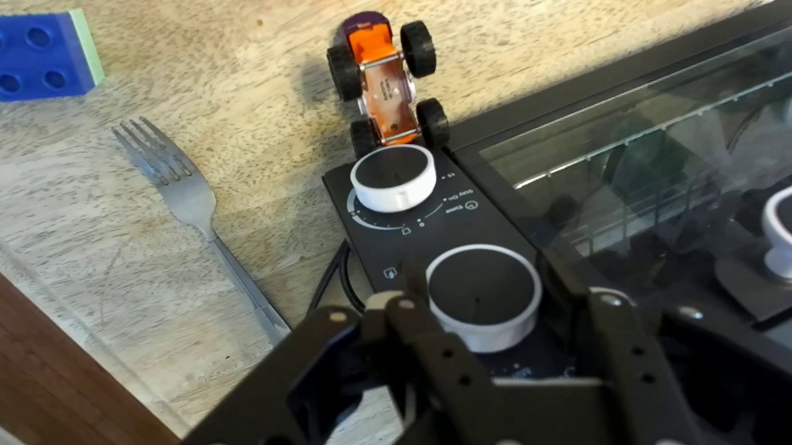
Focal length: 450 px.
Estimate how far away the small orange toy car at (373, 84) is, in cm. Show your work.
True span ~ 5.1 cm
Opposite edges: (337, 91), (431, 74)
Apparent span = sqrt((431 - 337)**2 + (91 - 74)**2) = 96 px
Depth = focal length * true span / apparent span = 450 * 5.1 / 96 = 23.9 cm
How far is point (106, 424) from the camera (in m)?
1.46
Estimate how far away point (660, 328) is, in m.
0.12
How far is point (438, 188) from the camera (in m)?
0.23
